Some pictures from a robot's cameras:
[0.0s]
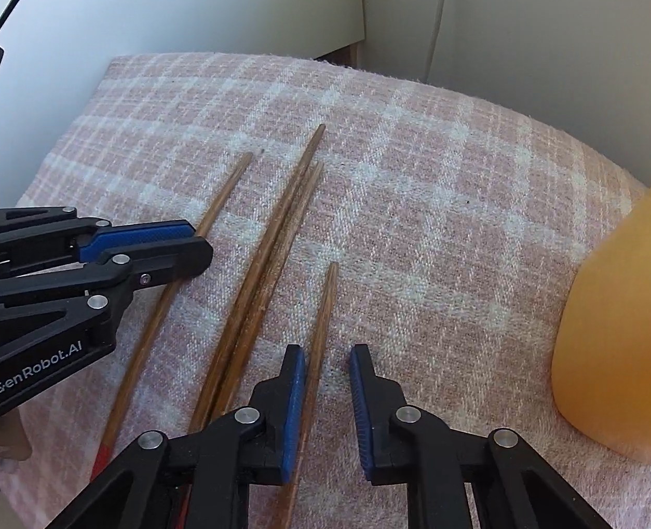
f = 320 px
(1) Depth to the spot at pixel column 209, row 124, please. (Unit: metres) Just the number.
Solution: 0.178
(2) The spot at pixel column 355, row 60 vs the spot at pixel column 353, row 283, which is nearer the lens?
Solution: spot at pixel column 353, row 283
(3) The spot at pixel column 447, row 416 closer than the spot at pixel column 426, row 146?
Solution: Yes.
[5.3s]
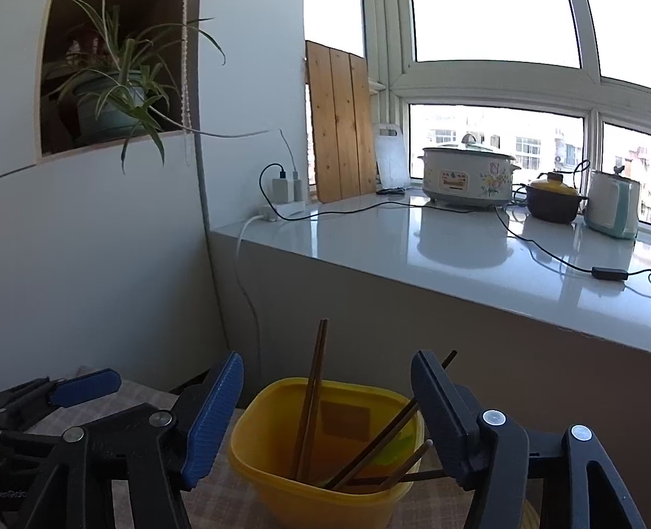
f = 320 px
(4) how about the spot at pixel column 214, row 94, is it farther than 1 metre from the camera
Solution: No.
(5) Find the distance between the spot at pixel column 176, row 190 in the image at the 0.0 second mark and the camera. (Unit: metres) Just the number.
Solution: 0.162
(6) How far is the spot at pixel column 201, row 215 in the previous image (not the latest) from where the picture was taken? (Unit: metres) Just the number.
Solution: 0.154
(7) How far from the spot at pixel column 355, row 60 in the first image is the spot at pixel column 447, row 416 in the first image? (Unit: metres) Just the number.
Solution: 0.538
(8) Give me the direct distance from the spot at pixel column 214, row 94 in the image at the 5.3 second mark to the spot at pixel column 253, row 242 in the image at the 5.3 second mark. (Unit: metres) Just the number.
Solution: 0.312
